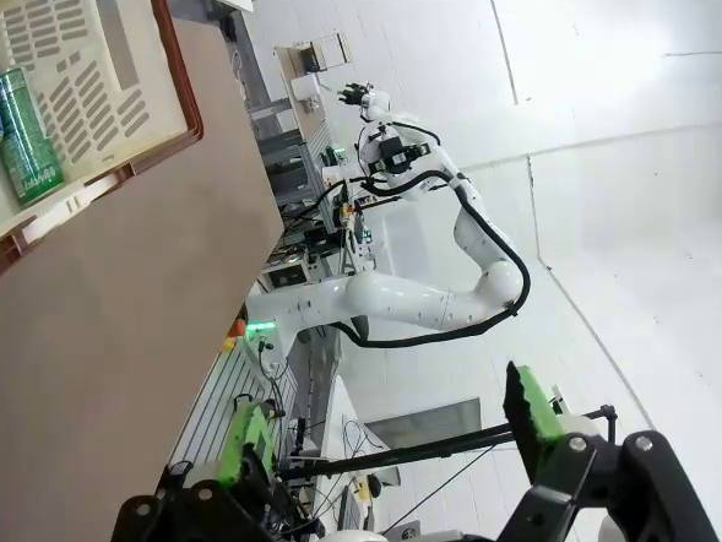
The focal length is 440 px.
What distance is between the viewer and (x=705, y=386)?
8.553 feet

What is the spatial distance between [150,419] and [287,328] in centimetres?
64.8

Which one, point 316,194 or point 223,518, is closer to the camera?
point 223,518

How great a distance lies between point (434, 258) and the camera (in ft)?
15.338

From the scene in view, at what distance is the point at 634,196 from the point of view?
14.255ft

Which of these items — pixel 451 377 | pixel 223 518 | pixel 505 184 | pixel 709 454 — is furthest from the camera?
pixel 505 184

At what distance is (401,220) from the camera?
4238mm

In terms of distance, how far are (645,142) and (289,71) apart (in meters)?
3.866

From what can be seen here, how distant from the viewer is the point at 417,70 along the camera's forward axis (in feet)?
13.022

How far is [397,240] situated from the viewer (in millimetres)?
4312

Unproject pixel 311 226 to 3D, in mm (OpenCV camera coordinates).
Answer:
(-328, -300, 2952)

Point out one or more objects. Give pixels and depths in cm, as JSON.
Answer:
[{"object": "green can", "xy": [25, 135], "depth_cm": 31.1}]

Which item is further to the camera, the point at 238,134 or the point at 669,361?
the point at 669,361

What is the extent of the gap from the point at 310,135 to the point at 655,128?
381.7 cm

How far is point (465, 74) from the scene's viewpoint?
3.943 metres

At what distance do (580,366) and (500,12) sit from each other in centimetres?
330.4

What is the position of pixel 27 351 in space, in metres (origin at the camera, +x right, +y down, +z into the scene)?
(-0.313, 0.073, 0.328)

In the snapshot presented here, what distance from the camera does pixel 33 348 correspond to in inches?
13.24
